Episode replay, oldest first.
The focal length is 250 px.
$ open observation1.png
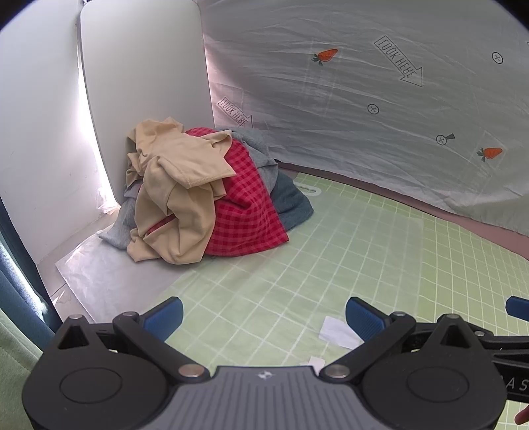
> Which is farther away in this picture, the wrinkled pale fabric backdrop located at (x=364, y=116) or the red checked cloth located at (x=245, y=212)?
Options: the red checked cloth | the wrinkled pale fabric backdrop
the wrinkled pale fabric backdrop
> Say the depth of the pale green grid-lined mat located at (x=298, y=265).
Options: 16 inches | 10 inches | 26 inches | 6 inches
16 inches
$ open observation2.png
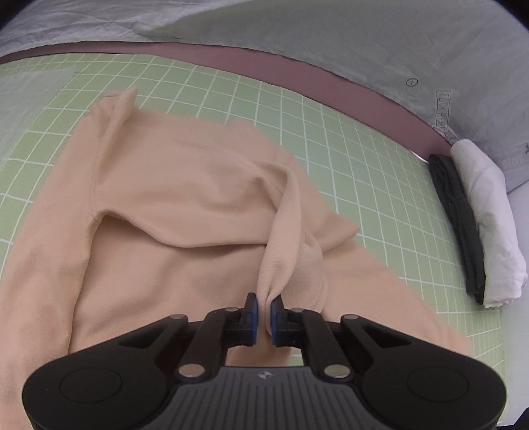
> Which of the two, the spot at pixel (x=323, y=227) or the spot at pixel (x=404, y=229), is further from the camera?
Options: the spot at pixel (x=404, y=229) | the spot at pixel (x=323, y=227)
the spot at pixel (x=404, y=229)
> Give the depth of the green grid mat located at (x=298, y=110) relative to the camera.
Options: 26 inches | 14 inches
14 inches
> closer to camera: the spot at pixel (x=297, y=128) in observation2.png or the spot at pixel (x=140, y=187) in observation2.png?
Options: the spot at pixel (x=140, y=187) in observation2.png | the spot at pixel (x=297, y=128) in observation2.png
the spot at pixel (x=140, y=187) in observation2.png
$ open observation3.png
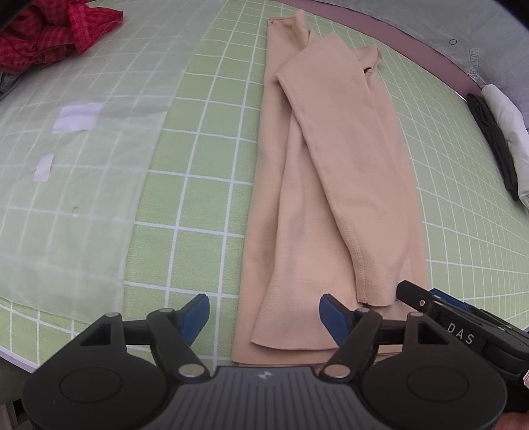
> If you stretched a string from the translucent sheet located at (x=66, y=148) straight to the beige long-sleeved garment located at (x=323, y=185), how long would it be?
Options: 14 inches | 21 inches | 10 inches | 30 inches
10 inches
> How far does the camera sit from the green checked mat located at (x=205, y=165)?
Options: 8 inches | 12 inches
8 inches
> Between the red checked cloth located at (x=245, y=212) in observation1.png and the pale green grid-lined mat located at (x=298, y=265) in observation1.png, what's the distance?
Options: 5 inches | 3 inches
5 inches
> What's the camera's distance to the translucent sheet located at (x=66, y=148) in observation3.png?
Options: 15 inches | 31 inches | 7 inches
7 inches
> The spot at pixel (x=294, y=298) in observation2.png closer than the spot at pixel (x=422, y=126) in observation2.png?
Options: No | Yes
Yes
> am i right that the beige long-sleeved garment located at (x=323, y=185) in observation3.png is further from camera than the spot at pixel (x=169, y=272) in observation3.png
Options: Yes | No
Yes
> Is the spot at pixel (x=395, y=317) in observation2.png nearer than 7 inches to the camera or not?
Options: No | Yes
No
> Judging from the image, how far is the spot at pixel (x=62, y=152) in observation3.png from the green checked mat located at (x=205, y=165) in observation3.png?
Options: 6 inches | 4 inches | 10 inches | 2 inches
6 inches
